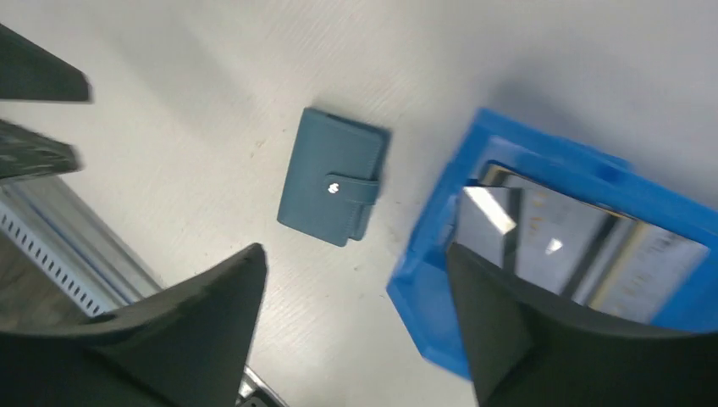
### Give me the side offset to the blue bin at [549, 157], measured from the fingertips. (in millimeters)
Right by 99 mm

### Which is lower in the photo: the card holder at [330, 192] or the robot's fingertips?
The robot's fingertips

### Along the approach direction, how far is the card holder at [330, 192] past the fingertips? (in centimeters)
12 cm

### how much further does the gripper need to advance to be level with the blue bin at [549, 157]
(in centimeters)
6 cm

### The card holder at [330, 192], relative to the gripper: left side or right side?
Left

